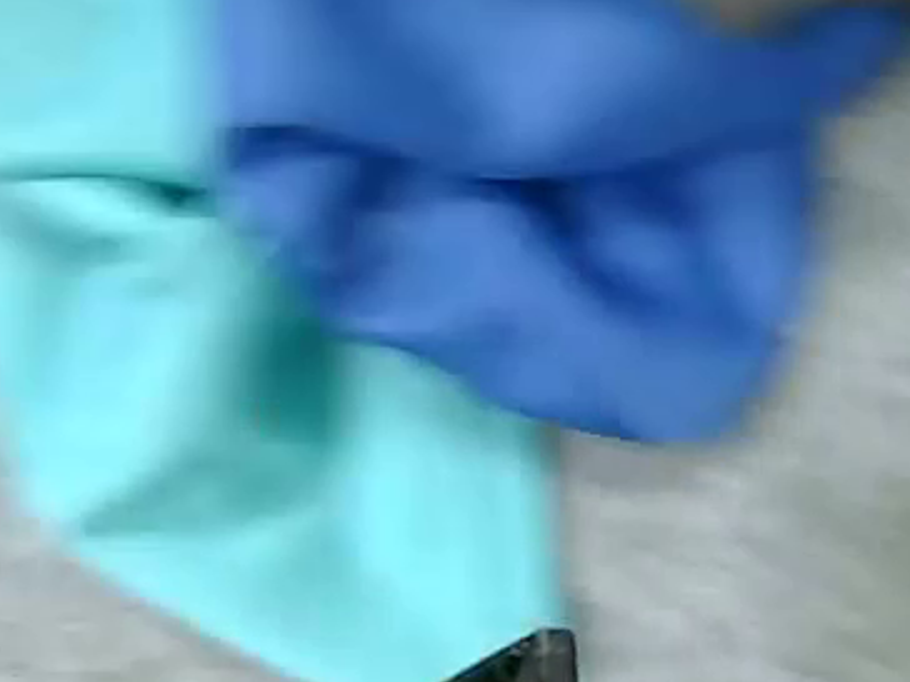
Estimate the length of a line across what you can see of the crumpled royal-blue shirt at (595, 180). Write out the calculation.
Physical size ~ 10.0 cm
Edges: (226, 88), (810, 234)
Apparent size = sqrt((810 - 226)**2 + (234 - 88)**2) = 602 px
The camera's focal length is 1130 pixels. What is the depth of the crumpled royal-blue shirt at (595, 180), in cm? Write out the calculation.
Distance from the camera = focal length * physical size / apparent size = 1130 * 10.0 / 602 = 18.8 cm
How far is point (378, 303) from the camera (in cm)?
17.7
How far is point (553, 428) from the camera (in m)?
0.209
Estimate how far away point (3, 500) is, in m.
0.210
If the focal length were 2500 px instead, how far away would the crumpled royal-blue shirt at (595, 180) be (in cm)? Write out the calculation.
Distance from the camera = focal length * physical size / apparent size = 2500 * 10.0 / 602 = 41.5 cm
